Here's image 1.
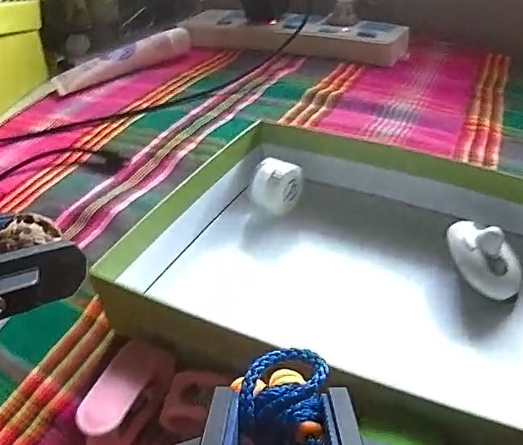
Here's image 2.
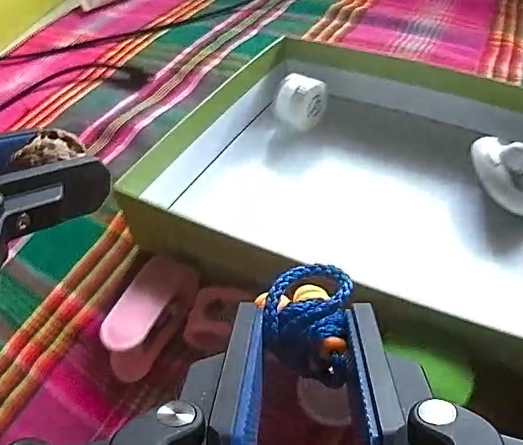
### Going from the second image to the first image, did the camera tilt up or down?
up

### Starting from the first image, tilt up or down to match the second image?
down

